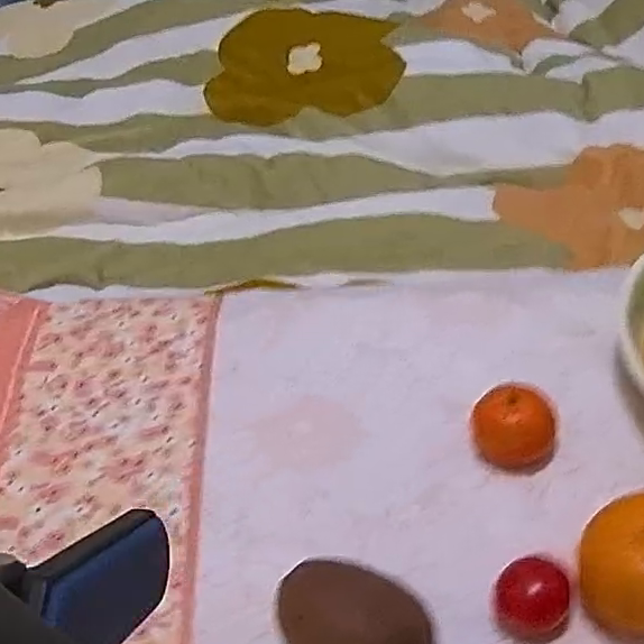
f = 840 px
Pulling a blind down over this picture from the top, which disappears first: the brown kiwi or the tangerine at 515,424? the tangerine
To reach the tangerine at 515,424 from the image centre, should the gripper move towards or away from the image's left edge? away from
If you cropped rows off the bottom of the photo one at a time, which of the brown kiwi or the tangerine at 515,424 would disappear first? the brown kiwi
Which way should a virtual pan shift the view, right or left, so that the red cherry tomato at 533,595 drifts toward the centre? right
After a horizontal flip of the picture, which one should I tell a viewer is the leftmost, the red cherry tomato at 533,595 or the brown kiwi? the red cherry tomato
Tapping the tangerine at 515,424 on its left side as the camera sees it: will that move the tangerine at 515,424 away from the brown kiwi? yes
